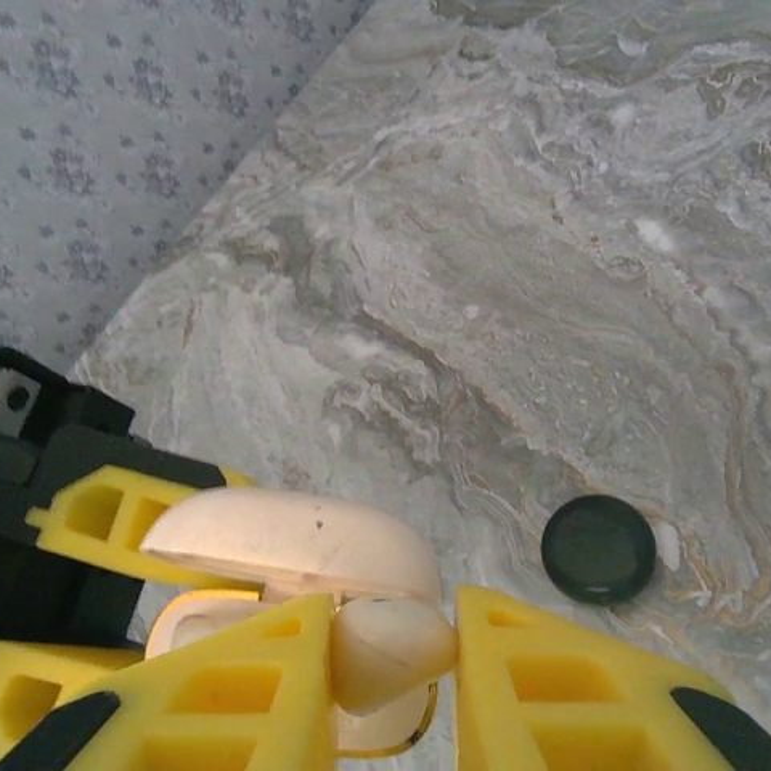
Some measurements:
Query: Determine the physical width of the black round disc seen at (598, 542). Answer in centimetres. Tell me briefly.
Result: 4.8 cm, roughly.
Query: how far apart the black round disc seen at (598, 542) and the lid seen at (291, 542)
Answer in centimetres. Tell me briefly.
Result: 20.6 cm or so.
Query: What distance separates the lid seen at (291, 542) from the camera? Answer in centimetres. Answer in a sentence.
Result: It's about 10.2 cm away.
